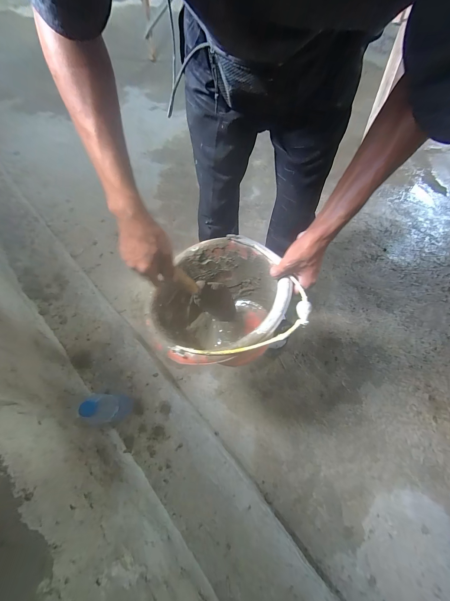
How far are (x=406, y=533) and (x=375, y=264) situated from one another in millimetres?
950

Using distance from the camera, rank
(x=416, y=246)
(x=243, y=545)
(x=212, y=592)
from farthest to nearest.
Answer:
(x=416, y=246) → (x=243, y=545) → (x=212, y=592)

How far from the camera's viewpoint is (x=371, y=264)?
1134 millimetres

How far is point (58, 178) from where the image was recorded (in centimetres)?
142.4

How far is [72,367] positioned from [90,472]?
39.1cm

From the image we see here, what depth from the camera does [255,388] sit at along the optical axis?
2.813 feet

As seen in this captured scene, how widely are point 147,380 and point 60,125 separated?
1.94m

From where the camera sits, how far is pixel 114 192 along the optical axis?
1.122 feet

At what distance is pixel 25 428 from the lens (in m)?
0.37

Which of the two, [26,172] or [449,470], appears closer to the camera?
[449,470]

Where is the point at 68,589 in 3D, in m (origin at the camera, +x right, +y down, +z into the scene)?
(-0.160, 0.296, 0.251)

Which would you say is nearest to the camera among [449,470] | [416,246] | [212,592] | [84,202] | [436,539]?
[212,592]

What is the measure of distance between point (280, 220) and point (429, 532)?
90.5 cm

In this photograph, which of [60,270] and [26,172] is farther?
[26,172]

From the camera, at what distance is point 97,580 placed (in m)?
0.29

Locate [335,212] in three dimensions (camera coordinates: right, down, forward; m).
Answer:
(0.170, -0.134, 0.377)

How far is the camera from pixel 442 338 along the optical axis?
958 mm

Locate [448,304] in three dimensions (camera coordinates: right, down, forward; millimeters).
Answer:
(938, 16, 1026)

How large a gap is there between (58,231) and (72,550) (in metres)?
1.31

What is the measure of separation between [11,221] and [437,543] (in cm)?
187.2

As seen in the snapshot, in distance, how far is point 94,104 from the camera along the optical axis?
1.003ft

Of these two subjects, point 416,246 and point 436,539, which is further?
point 416,246

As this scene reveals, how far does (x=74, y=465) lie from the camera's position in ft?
1.37
